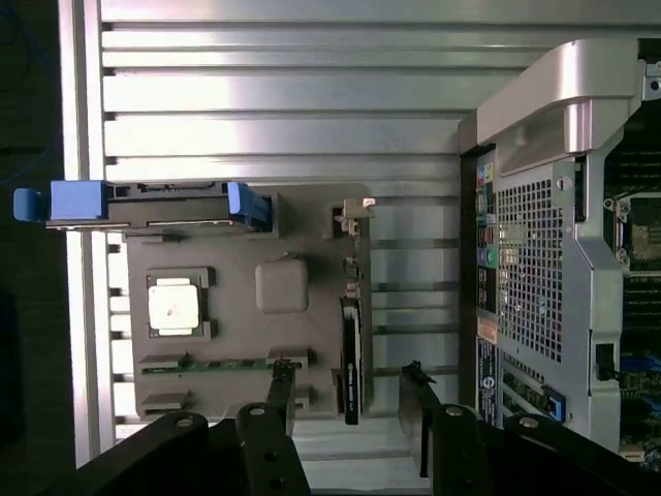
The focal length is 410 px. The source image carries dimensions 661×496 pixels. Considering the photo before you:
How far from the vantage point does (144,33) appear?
365mm

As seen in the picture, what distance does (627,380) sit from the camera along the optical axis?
368 millimetres

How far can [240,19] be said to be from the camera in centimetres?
36.6

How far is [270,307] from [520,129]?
19.8 centimetres

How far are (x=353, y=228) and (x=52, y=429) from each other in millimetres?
1352

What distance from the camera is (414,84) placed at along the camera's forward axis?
370 millimetres

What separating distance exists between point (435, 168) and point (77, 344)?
366 mm

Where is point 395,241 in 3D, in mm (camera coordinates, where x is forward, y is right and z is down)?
(378, 61, -11)

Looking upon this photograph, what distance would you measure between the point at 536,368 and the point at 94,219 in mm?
280

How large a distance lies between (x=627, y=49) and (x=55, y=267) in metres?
1.37

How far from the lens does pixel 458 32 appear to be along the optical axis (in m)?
0.37

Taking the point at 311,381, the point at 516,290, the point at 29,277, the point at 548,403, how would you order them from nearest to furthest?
1. the point at 548,403
2. the point at 516,290
3. the point at 311,381
4. the point at 29,277

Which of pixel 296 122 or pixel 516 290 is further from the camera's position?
pixel 296 122

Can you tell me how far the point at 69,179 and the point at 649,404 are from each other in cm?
56.5

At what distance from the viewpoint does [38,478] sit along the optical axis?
3.940ft

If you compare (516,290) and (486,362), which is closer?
(516,290)

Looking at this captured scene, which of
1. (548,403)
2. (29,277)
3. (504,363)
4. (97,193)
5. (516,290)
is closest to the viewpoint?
(97,193)

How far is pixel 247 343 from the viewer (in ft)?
1.22

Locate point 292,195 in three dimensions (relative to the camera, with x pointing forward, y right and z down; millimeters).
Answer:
(367, -33, -51)

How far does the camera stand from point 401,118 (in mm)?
372

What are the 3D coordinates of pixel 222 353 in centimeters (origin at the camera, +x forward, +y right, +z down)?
(37.1, -9.8, 9.2)

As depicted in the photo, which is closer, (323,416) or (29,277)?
(323,416)

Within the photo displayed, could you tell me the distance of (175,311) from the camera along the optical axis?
0.35m
